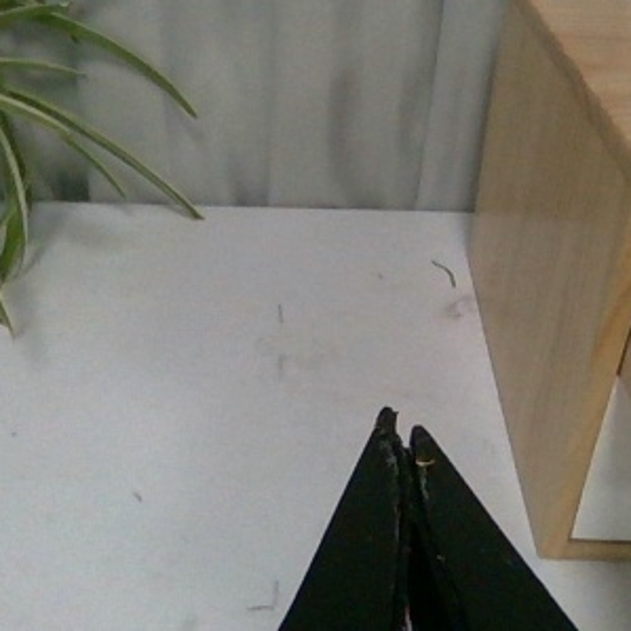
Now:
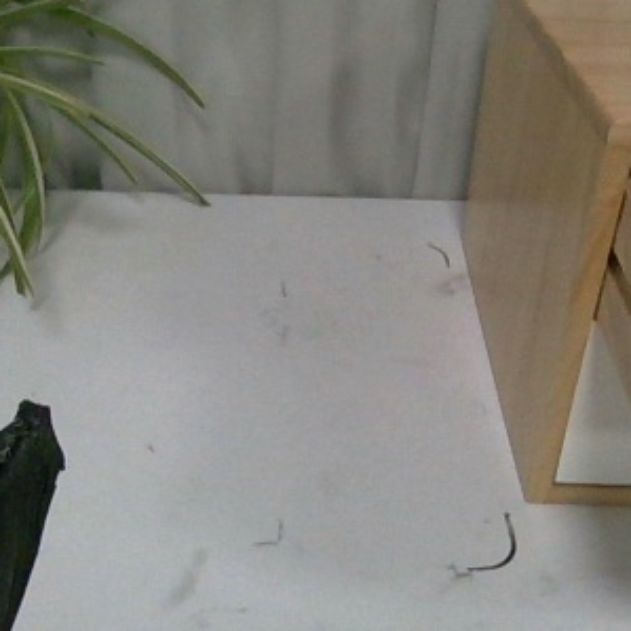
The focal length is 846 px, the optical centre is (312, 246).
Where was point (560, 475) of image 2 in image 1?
[577, 531]
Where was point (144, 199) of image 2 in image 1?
[133, 211]
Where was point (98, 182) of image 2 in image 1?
[85, 193]
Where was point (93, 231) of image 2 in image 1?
[81, 247]
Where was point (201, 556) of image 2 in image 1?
[190, 621]
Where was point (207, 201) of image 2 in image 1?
[200, 214]
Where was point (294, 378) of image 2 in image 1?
[291, 414]
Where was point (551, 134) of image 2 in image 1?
[570, 166]
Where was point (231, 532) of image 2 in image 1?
[222, 594]
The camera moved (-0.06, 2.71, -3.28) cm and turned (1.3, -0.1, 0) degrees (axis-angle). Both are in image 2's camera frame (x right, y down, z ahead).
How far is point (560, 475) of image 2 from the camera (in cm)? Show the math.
Match in image 1: (577, 531)
Lens distortion: small
Corrected for the turn = (577, 531) rotated by (-1.3, 0.1, 0) degrees = (581, 553)
Shift in y = 553 - 475 = 78 px
Pixels from centre = 553 - 246 = 307 px
Depth = (focal length * move down - pixels from centre * move ahead) / shift = (846 * 2.71 - 307 * (-3.28)) / 78 = (2292.66 - (-1006.96)) / 78 = 3299.62 / 78 = 42.3 cm
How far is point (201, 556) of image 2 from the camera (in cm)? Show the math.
Match in image 1: (190, 621)
Lens distortion: small
Corrected for the turn = (190, 621) rotated by (-1.3, 0.1, 0) degrees = (190, 644)
Shift in y = 644 - 556 = 88 px
Pixels from centre = 644 - 246 = 398 px
Depth = (focal length * move down - pixels from centre * move ahead) / shift = (846 * 2.71 - 398 * (-3.28)) / 88 = (2292.66 - (-1305.44)) / 88 = 3598.1 / 88 = 40.9 cm
